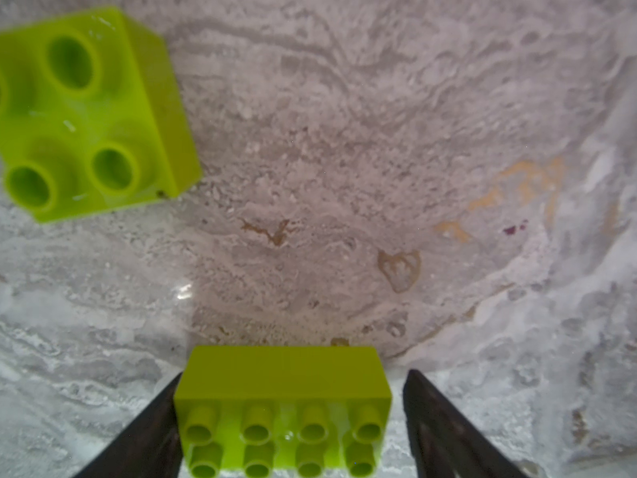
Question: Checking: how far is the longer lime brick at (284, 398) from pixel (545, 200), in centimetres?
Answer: 9.4 cm

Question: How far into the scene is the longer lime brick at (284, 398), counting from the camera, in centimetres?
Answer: 7.8 cm

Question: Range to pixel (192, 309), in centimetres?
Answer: 8.6 cm

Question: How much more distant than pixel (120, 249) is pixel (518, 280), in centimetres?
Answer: 2.1 cm

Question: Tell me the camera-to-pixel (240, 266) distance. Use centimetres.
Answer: 8.2 cm

